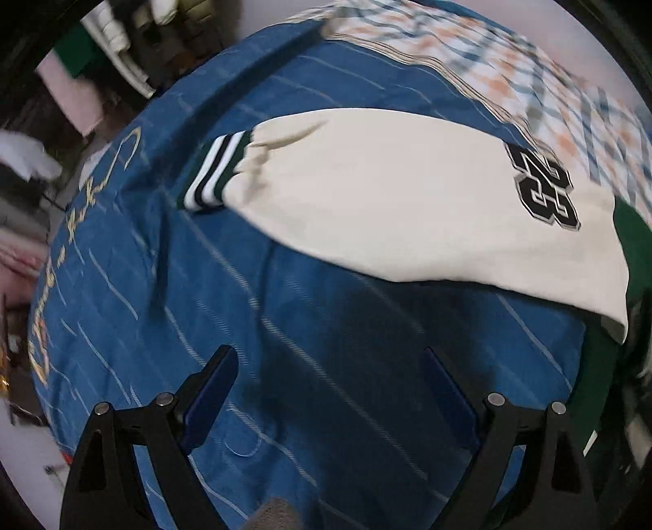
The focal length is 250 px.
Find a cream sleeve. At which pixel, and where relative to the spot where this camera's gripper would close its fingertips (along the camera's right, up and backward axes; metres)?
[391, 196], offset (0.046, 0.092, -0.037)

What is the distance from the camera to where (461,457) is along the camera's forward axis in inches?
4.52

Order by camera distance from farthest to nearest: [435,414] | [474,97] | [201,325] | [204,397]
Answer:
[474,97] > [201,325] > [435,414] > [204,397]

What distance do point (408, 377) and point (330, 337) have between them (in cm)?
5.4

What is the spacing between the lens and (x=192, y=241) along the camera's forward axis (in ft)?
0.571

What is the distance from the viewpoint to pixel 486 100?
0.682 feet

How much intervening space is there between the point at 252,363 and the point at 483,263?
165mm

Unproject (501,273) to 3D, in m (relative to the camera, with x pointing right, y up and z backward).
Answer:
(0.118, 0.002, -0.140)

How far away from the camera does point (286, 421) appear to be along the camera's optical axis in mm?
132

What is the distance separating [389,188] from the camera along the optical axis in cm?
17.0

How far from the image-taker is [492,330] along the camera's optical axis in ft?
0.456

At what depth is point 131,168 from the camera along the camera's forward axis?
18.3 centimetres

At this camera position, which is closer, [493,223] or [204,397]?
[204,397]

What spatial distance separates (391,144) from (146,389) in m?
0.273

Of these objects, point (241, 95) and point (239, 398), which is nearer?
point (239, 398)

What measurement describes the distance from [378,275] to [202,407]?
0.401 feet

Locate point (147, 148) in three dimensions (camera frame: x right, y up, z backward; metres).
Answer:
(-0.188, 0.134, -0.185)

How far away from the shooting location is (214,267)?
0.166 metres
